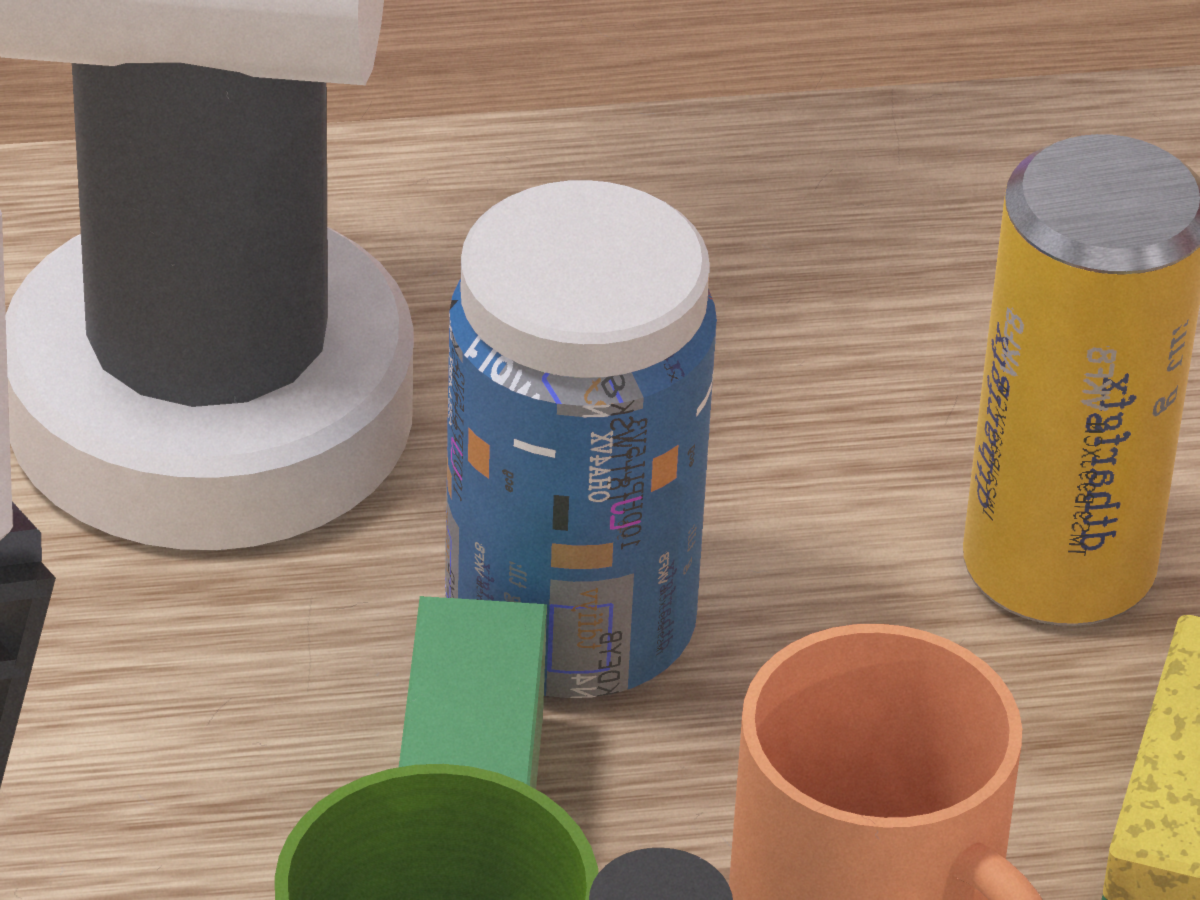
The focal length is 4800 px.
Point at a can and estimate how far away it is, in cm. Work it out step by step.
Pixel: (1084, 378)
Endpoints: (984, 367), (1185, 392)
Apparent span = √((1185 - 984)² + (392 - 367)²) = 203 px
Real span ≈ 5.2 cm
Distance = focal length × real span / apparent span = 4800 × 5.2 / 203 = 123.0 cm
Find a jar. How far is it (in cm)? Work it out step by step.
Pixel: (582, 426)
Endpoints: (576, 697), (585, 180)
Apparent span = √((585 - 576)² + (697 - 180)²) = 517 px
Real span ≈ 13.9 cm
Distance = focal length × real span / apparent span = 4800 × 13.9 / 517 = 129.1 cm
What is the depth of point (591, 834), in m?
1.231
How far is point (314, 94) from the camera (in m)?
1.245
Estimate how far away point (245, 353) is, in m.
1.282
